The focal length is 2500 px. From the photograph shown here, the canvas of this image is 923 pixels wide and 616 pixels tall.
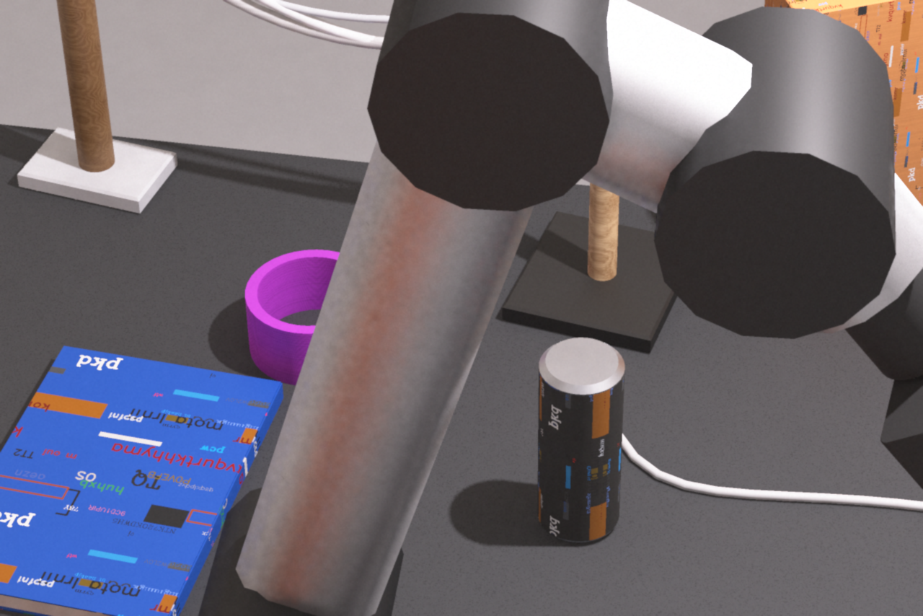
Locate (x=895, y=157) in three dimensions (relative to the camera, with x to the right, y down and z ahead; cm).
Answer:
(29.7, -10.3, 171.1)

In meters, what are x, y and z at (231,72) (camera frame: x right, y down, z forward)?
(-0.287, -0.294, 3.118)

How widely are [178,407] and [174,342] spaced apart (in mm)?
87

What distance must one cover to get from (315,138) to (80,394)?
133.4 cm

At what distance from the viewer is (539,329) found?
1.77 metres

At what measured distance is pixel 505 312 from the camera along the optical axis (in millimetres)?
1772

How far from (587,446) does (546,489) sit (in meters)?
0.05

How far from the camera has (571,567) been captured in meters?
1.59

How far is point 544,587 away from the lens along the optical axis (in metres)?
1.57

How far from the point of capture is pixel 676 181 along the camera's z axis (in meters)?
1.12

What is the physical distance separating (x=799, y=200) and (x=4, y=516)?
69.3 centimetres

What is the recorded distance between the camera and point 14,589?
1.56 m

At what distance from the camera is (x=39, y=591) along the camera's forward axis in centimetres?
155.8

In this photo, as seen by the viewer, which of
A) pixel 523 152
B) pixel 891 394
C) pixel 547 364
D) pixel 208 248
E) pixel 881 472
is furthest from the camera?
pixel 208 248

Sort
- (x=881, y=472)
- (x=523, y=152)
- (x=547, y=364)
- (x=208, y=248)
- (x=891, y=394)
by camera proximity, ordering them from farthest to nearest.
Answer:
(x=208, y=248) → (x=881, y=472) → (x=547, y=364) → (x=891, y=394) → (x=523, y=152)

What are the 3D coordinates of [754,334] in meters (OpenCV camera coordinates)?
(0.136, 0.012, 1.161)

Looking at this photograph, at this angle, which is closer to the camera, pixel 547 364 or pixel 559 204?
pixel 547 364

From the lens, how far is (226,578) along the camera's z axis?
1.39 m

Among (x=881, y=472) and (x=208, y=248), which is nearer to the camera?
(x=881, y=472)

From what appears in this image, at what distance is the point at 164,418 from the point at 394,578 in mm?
304

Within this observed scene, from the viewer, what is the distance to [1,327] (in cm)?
178.0

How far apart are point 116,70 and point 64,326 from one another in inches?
54.65
